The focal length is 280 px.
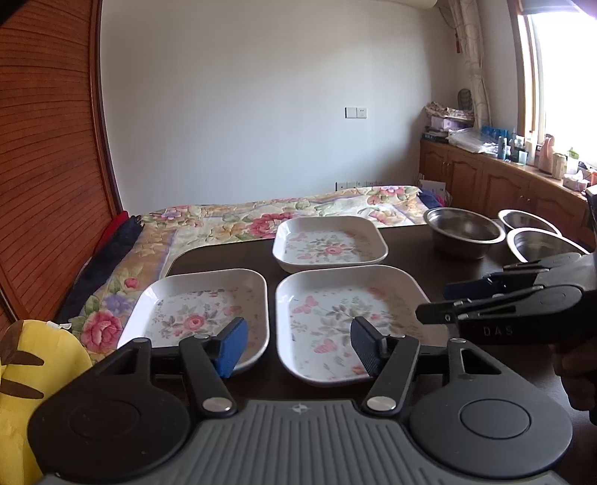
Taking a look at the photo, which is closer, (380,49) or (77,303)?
(77,303)

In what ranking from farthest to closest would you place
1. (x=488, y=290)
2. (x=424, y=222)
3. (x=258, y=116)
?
(x=258, y=116) > (x=424, y=222) > (x=488, y=290)

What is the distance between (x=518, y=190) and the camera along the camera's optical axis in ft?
3.846

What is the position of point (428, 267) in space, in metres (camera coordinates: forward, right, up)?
(0.336, 0.162, -0.010)

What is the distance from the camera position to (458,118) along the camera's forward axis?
1.662 m

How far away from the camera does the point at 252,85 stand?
1.665 meters

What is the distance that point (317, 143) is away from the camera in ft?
6.408

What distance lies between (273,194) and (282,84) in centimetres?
84.9

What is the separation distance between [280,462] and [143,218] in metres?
1.309

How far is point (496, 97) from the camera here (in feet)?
4.649

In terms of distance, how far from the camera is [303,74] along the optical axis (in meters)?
1.682

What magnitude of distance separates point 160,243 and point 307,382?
0.930 meters

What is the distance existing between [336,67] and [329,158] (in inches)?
28.69

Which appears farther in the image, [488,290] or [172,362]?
[488,290]

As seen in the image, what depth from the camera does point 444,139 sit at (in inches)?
69.44

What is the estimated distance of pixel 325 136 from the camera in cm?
193.8

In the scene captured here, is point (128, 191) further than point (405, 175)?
No

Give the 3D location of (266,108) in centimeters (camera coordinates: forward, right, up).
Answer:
(176.7, -25.8, 107.7)

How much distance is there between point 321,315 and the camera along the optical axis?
271mm

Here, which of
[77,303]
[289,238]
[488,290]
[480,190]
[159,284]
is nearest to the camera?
[488,290]

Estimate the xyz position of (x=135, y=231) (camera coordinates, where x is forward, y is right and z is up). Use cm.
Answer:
(97.9, -68.0, 11.5)

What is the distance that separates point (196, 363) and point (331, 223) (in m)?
0.379

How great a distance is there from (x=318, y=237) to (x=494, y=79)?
2.135 m
